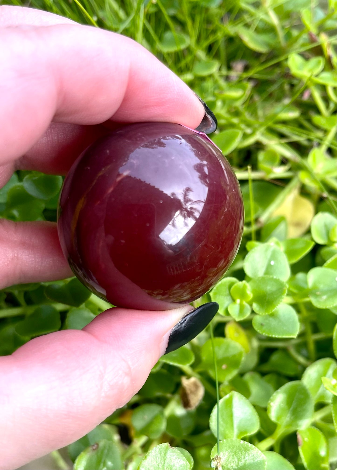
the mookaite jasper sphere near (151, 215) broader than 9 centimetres no
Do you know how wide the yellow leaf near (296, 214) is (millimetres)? My estimate is 18 millimetres.
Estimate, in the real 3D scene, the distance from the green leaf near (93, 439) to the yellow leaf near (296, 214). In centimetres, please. roughly 12.1 centimetres
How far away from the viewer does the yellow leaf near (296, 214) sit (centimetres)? 24.8 centimetres.
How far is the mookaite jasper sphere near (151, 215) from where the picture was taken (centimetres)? Approximately 15.4 centimetres.
